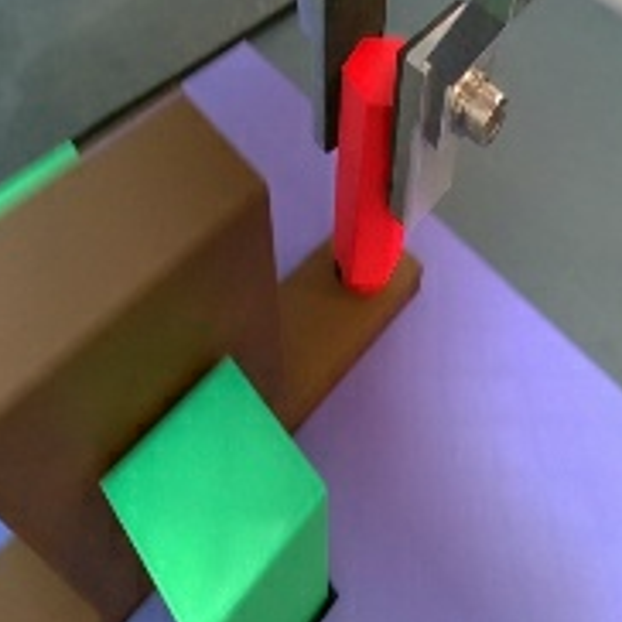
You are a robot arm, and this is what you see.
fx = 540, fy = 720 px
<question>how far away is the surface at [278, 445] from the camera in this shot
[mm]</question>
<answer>About 105 mm</answer>
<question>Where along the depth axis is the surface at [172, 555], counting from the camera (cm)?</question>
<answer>About 9.7 cm</answer>
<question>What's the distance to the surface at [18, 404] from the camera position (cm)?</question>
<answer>About 8.5 cm</answer>
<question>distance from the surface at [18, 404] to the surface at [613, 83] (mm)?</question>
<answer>About 354 mm</answer>
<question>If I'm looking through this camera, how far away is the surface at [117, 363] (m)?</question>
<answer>About 0.097 m</answer>
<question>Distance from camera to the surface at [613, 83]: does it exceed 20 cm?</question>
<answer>Yes</answer>
